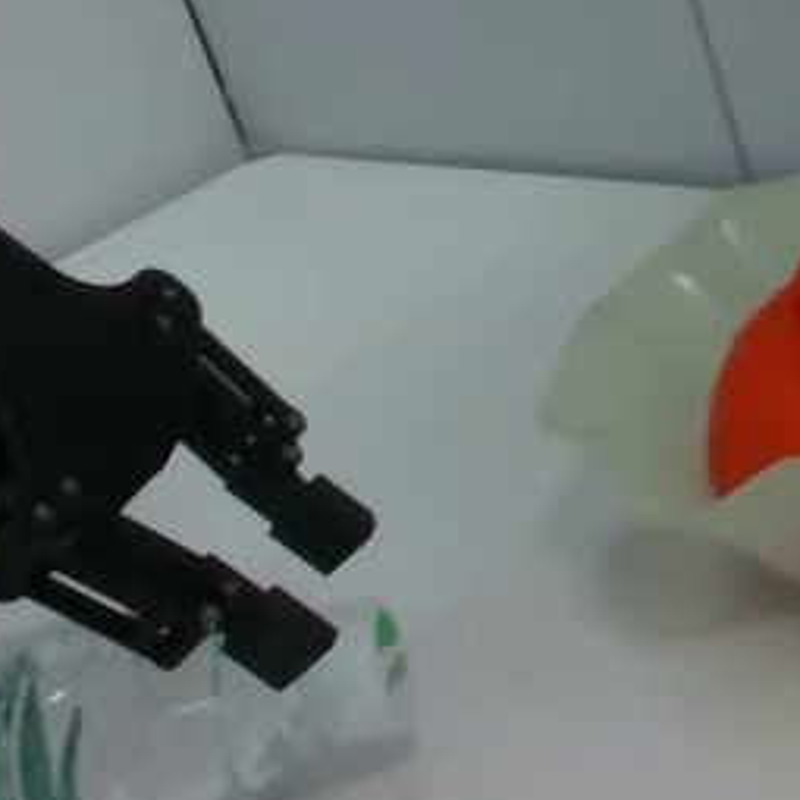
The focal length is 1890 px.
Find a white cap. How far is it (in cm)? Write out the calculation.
Pixel: (356, 698)
Endpoints: (343, 603), (364, 746)
Span in pixels = √((364 − 343)² + (746 − 603)²) = 145 px
Actual span ≈ 3.3 cm
Distance = focal length × actual span ÷ span in pixels = 1890 × 3.3 ÷ 145 = 43.0 cm
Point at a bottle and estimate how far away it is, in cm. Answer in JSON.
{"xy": [14, 767], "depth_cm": 43.3}
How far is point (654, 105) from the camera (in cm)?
78.9
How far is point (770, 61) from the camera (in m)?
0.72
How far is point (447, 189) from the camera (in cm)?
88.3
